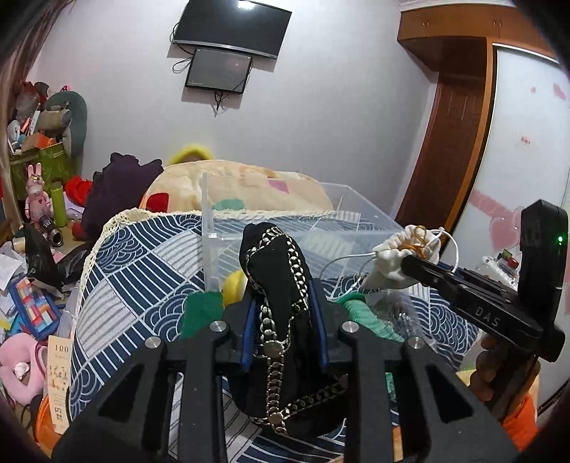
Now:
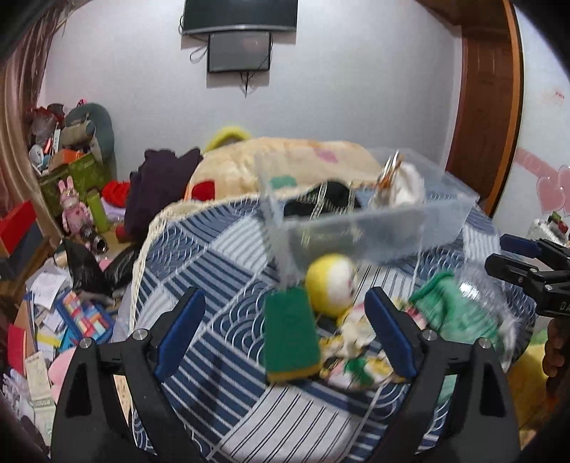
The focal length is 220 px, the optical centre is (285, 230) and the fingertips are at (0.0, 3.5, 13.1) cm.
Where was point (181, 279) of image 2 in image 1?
[123, 275]
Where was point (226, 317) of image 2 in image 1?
[156, 312]
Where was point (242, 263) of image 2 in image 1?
[177, 268]
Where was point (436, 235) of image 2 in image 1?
[361, 263]
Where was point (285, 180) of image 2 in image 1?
[235, 203]
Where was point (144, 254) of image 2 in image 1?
[95, 250]
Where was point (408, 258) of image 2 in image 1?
[328, 280]
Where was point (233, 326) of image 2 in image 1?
[161, 320]
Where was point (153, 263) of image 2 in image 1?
[102, 259]
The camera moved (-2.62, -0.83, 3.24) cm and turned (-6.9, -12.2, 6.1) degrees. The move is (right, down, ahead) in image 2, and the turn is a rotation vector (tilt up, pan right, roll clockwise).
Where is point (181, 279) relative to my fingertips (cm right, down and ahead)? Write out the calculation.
Match in image 1: (123, 275)
Lens distortion: too large to triangulate
Depth: about 20.8 cm
Right of the camera: about -11.0 cm
Down from the camera: about 5.2 cm
From the fingertips = (right, down, depth) - fingertips = (-11.0, 5.2, 20.8) - (0.0, 3.5, 13.1) = (-11.0, 1.7, 7.7) cm
Between the fingers? no
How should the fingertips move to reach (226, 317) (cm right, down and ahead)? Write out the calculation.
Match in image 1: (156, 312)
Lens distortion: too large to triangulate
Depth: about 17.7 cm
Right of the camera: about -5.2 cm
Down from the camera: about 7.6 cm
From the fingertips = (right, down, depth) - fingertips = (-5.2, 7.6, 17.7) - (0.0, 3.5, 13.1) = (-5.2, 4.1, 4.6) cm
Between the fingers? no
